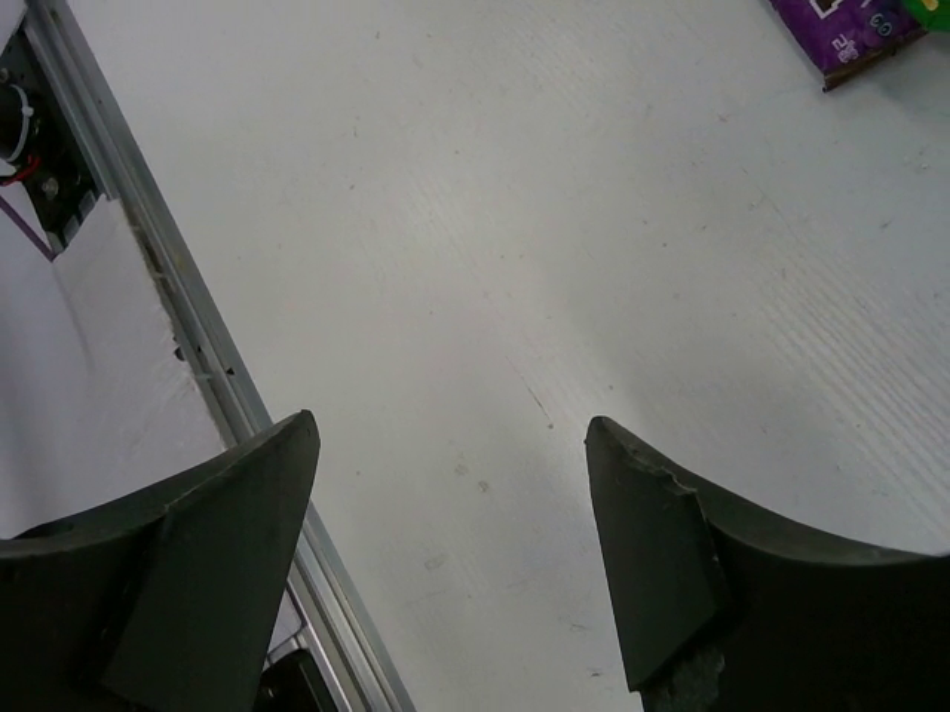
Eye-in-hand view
**Question:** In the direction the fingers point, how far is the dark purple packet ahead of the jaws? (Unit: inches)
**Answer:** 5.9

**Question:** Where's the dark purple packet relative to the claw, left or right?
**Answer:** right

